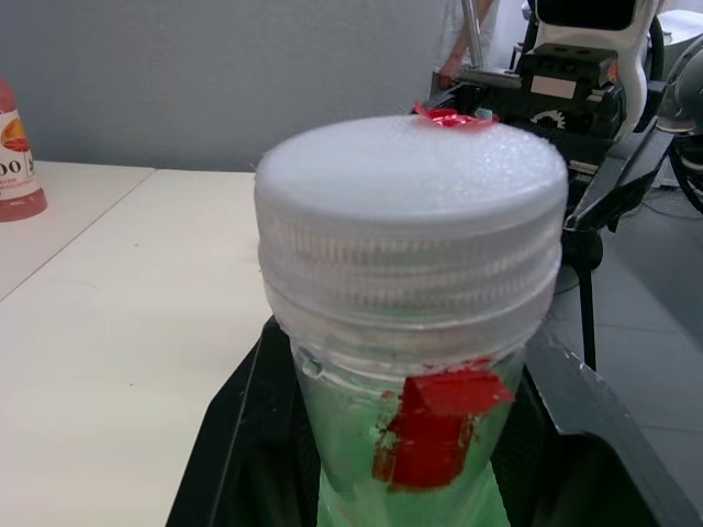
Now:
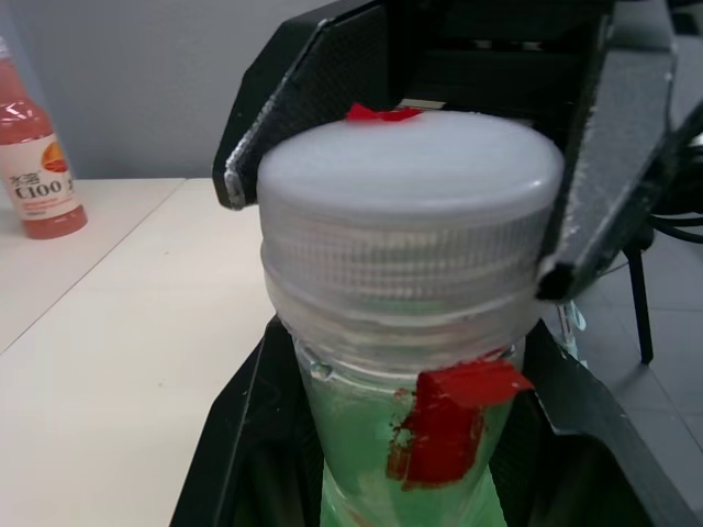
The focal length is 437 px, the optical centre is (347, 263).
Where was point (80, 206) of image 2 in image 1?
[40, 190]
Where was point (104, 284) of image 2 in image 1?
[67, 273]
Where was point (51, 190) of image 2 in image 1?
[9, 170]
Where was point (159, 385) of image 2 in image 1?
[128, 382]
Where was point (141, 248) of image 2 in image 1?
[107, 238]
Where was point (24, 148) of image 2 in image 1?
out of view
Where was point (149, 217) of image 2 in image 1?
[116, 206]
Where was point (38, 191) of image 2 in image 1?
out of view
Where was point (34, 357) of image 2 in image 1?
out of view
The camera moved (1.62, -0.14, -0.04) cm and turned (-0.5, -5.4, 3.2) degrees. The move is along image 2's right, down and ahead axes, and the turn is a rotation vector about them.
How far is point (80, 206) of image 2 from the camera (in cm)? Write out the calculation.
Same point in image 1: (40, 190)
Lens distortion: small
Corrected for the turn = (40, 190) rotated by (0.5, 5.4, -3.2) degrees = (94, 206)
Disparity in x = 94 - 80 = 14 px
Pixels from centre = 94 - 347 = -253 px
Depth = (focal length * move right - pixels from centre * move ahead) / disparity = (437 * 1.62 - (-253) * (-0.04)) / 14 = (707.94 - 10.12) / 14 = 697.82 / 14 = 49.8 cm
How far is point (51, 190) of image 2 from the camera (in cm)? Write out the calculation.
Same point in image 1: (9, 170)
Lens distortion: small
Corrected for the turn = (9, 170) rotated by (0.5, 5.4, -3.2) degrees = (66, 189)
Disparity in x = 66 - 51 = 15 px
Pixels from centre = 66 - 347 = -281 px
Depth = (focal length * move right - pixels from centre * move ahead) / disparity = (437 * 1.62 - (-281) * (-0.04)) / 15 = (707.94 - 11.24) / 15 = 696.7 / 15 = 46.4 cm
